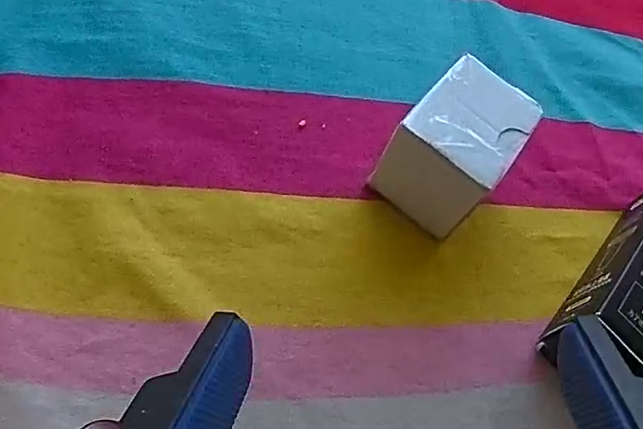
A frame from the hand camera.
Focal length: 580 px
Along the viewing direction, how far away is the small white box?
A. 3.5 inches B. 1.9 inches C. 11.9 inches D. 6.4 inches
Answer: D. 6.4 inches
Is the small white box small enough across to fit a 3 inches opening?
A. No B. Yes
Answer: B. Yes
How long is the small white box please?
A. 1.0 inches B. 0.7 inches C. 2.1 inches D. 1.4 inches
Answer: C. 2.1 inches
